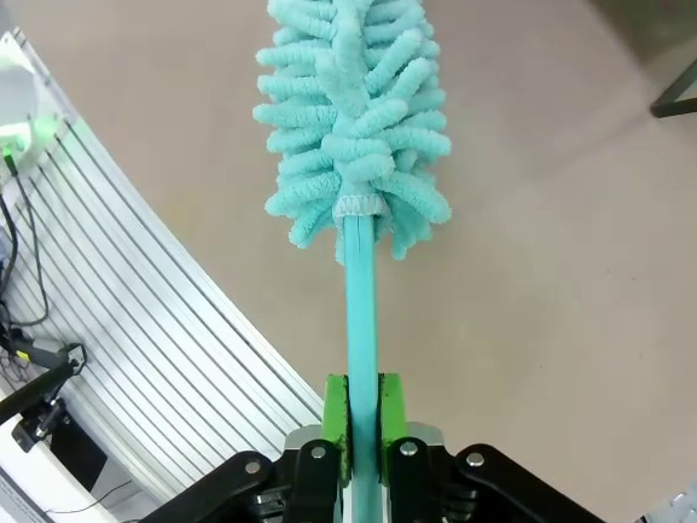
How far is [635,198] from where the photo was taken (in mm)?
310

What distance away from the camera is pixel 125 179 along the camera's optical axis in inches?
20.56

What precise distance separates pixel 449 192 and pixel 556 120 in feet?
0.351

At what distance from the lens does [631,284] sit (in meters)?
0.327

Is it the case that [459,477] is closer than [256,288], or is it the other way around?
[459,477]

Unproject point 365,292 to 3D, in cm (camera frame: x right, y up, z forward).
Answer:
(0.5, -0.9, 12.8)

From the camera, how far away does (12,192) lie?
53.8 centimetres

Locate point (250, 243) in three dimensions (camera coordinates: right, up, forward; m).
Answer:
(-0.084, 0.016, 0.367)

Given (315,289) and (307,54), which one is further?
(315,289)

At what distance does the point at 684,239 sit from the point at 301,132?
36.3 cm

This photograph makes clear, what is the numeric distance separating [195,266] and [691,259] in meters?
0.559

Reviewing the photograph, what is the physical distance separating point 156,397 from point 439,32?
1.988 feet

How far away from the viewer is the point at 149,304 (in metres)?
0.559

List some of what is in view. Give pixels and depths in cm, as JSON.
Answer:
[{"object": "teal fluffy duster", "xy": [353, 131], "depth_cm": 12.4}]

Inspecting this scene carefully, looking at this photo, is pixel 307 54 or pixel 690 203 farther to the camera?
pixel 690 203

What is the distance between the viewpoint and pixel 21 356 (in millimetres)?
604

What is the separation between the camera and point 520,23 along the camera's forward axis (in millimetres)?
293

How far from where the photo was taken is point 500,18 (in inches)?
11.59
